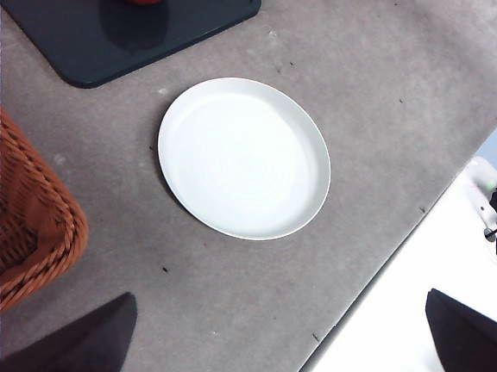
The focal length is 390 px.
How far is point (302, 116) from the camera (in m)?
0.458
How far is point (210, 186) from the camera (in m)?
0.398
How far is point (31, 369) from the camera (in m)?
0.079
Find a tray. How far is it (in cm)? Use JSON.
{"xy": [78, 44], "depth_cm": 39.3}
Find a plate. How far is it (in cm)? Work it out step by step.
Position in the image: (243, 157)
Edges: (171, 104), (317, 213)
Size in the image = √((317 − 171)² + (213 − 104)²) = 182 px
Real size ≈ 19.0 cm
Distance = focal length × real size / size in the image = 390 × 19.0 / 182 = 40.7 cm
